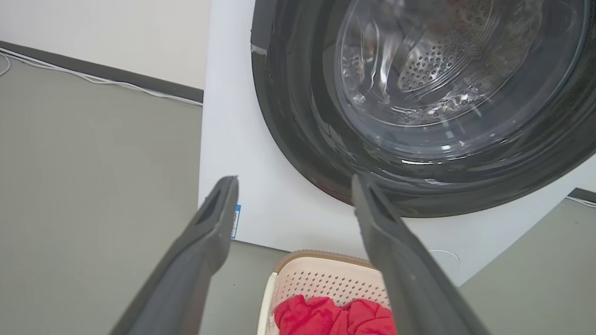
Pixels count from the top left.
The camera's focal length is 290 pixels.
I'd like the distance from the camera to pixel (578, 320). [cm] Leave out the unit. 75.3
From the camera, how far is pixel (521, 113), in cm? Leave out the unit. 42.7
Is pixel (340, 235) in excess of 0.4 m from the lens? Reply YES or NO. YES
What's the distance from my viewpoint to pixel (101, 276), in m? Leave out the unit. 0.499
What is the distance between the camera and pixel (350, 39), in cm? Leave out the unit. 38.5
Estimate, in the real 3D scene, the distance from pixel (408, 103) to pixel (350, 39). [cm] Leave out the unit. 14.2
